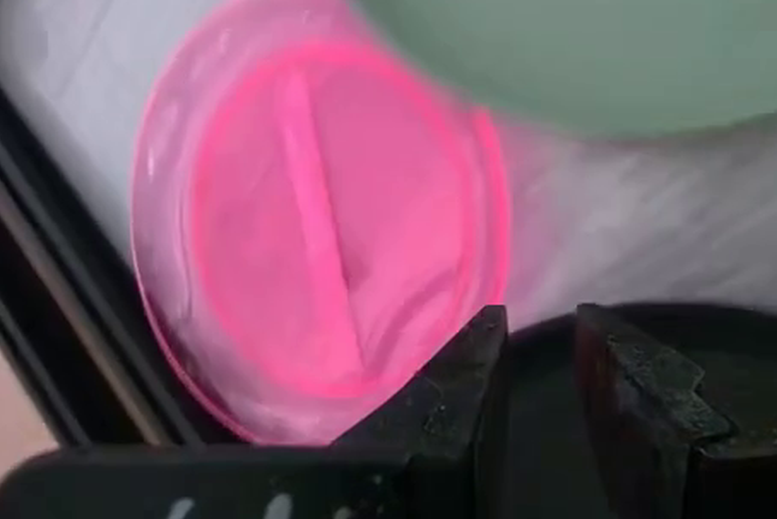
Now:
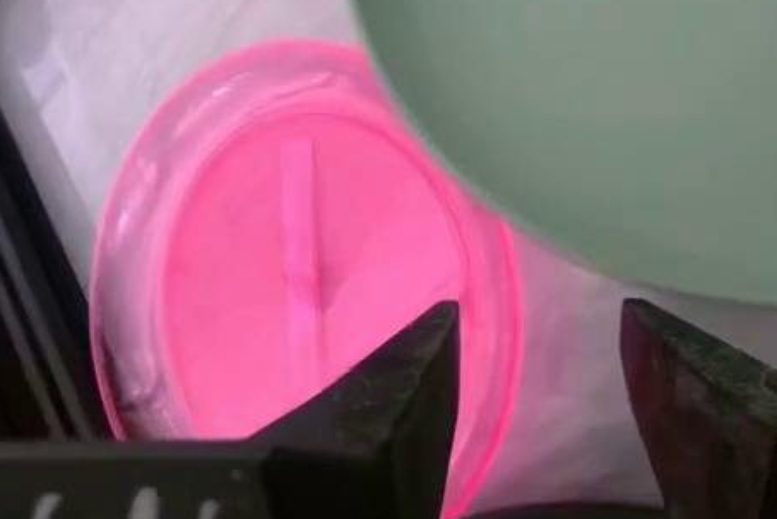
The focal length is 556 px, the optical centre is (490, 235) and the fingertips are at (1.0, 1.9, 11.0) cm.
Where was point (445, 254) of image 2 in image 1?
[441, 165]
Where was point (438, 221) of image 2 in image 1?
[430, 134]
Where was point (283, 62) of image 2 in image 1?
[265, 11]
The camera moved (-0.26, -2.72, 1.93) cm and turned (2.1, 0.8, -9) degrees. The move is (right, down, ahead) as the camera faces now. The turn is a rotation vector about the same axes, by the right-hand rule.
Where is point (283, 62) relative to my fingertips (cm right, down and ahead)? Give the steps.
Same point in image 1: (265, 11)
Lens distortion: small
With the camera's turn undone = (265, 11) rotated by (-2.1, -0.8, 9) degrees = (295, 1)
Disparity in y = 1 − 62 = -61 px
Pixels from centre = 1 − 235 = -234 px
Depth = (focal length × move down − pixels from centre × move ahead) ÷ disparity = (556 × (-2.72) − (-234) × 1.93) ÷ (-61) = (-1512.32 − (-451.62)) ÷ (-61) = -1060.7 ÷ (-61) = 17.4 cm
Right of the camera = (x − centre x) × depth ÷ focal length = (283 − 490) × 17.4 ÷ 556 = -6.5 cm
Down from the camera = (y − centre y) × depth ÷ focal length = (62 − 235) × 17.4 ÷ 556 = -5.4 cm
From the fingertips = (right, down, depth) − fingertips = (-6.5, -5.4, 17.4) − (1.0, 1.9, 11.0) = (-7.5, -7.3, 6.4) cm
Between the fingers? no
